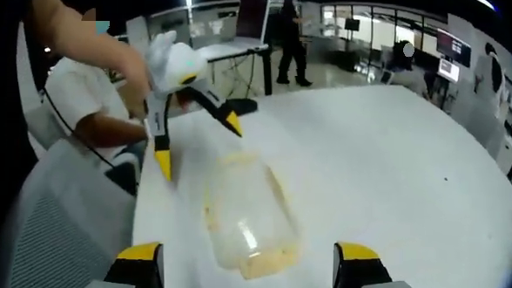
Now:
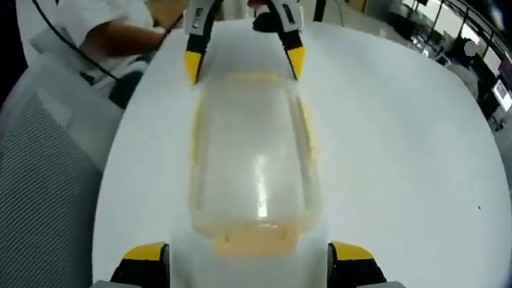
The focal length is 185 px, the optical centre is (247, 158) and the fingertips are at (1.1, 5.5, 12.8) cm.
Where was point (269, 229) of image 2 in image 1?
[274, 252]
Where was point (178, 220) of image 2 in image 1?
[208, 267]
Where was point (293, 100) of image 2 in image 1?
[266, 169]
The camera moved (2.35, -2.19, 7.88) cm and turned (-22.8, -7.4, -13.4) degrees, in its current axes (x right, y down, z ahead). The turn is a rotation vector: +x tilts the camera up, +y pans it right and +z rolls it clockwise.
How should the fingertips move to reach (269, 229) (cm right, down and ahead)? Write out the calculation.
Match in image 1: (274, 252)
Lens distortion: too large to triangulate
Depth by eye ≈ 14.3 cm
Right of the camera ≈ 1.8 cm
Down from the camera ≈ 5.7 cm
From the fingertips = (right, down, depth) - fingertips = (1.8, 5.7, 14.3) - (1.1, 5.5, 12.8) = (0.7, 0.2, 1.5) cm
If I closed now, would that point be between the fingertips? no
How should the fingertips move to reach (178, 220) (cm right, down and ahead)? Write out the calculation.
Match in image 1: (208, 267)
Lens distortion: too large to triangulate
Depth by eye ≈ 14.9 cm
Right of the camera ≈ -6.0 cm
Down from the camera ≈ 5.4 cm
From the fingertips = (right, down, depth) - fingertips = (-6.0, 5.4, 14.9) - (1.1, 5.5, 12.8) = (-7.1, -0.1, 2.1) cm
If I closed now, would that point be between the fingertips? no
